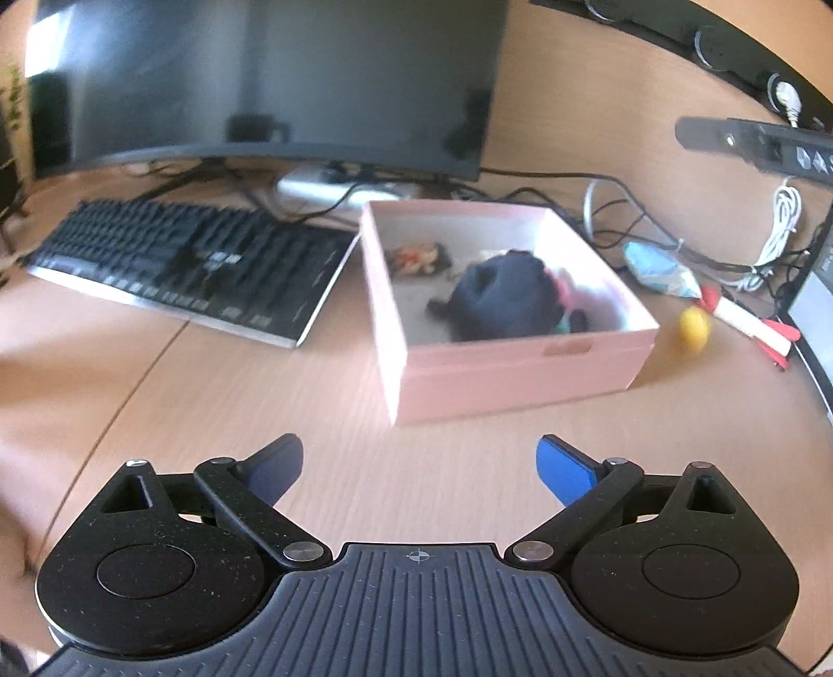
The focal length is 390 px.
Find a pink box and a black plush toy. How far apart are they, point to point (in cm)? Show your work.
Pink box: pixel (520, 364), depth ≈ 23.0 cm
Black plush toy: pixel (499, 297), depth ≈ 24.4 cm
Gap across the image ≈ 4.4 cm
Depth gap = 24.4 − 23.0 = 1.4 cm
Straight-line distance = √(gap across the image² + depth gap²) = √(4.4² + 1.4²) = 4.6 cm
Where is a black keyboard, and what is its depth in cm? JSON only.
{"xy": [182, 260], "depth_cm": 29.8}
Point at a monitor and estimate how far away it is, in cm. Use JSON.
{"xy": [271, 78], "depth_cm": 30.9}
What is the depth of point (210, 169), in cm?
44.4
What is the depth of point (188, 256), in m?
0.301
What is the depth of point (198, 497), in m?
0.081
